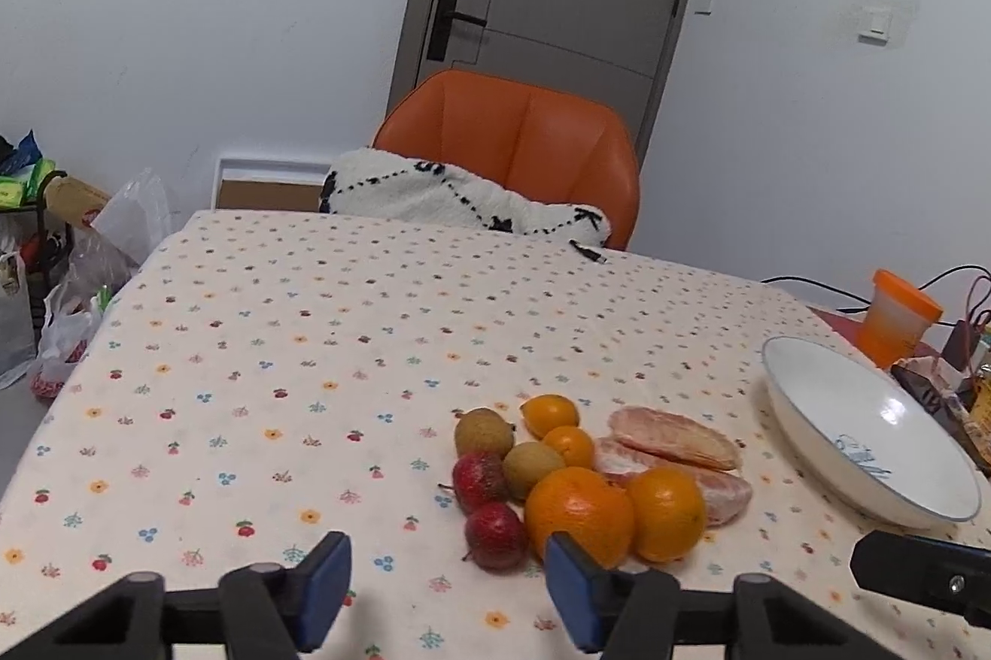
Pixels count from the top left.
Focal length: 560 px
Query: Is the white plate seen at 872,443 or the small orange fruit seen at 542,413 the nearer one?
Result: small orange fruit
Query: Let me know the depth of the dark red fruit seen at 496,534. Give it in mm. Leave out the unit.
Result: 197
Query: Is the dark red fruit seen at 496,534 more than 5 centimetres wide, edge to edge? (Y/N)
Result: N
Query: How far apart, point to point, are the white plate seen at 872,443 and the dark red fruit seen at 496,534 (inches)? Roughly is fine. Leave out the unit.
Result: 14
